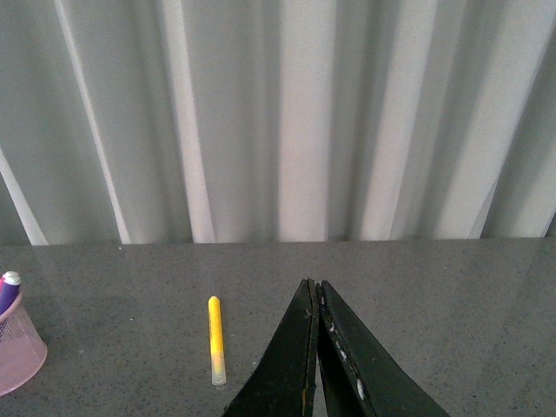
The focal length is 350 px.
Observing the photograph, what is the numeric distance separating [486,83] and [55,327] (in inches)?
28.42

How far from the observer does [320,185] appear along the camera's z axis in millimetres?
604

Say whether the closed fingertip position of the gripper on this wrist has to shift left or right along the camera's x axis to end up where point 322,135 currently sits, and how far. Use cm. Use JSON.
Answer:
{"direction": "right", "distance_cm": 6.3}

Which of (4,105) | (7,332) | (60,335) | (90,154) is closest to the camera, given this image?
(7,332)

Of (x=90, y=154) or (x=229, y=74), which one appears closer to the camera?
(x=229, y=74)

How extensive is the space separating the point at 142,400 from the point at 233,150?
1.235 ft

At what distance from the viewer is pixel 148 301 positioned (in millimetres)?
507

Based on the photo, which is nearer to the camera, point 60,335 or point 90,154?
point 60,335

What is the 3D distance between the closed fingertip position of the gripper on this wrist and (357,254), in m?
0.54

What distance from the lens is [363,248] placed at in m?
0.63

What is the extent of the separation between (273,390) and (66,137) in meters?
0.65

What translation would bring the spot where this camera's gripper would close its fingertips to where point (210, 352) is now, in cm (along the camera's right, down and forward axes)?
(-9.2, 15.1, 32.8)

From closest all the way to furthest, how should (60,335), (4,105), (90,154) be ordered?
(60,335) < (4,105) < (90,154)

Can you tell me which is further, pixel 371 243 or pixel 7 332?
pixel 371 243

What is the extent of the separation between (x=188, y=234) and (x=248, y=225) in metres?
0.12

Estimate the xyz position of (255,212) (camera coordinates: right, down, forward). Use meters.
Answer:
(-0.043, -0.001, 0.666)

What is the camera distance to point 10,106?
50.9 centimetres

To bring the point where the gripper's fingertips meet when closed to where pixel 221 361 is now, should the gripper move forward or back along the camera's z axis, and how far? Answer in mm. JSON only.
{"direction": "forward", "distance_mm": 309}

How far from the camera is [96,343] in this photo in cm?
44.1

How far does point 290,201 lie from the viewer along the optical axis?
62.9 centimetres

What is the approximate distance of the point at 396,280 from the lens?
555mm

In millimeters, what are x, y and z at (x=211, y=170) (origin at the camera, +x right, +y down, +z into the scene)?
(-110, -69, 572)

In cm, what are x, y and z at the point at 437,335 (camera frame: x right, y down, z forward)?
(21.1, 16.3, 45.5)

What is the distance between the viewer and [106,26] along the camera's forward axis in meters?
0.47

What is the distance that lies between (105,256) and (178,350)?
0.27m

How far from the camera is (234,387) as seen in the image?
1.268 feet

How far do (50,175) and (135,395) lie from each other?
1.350ft
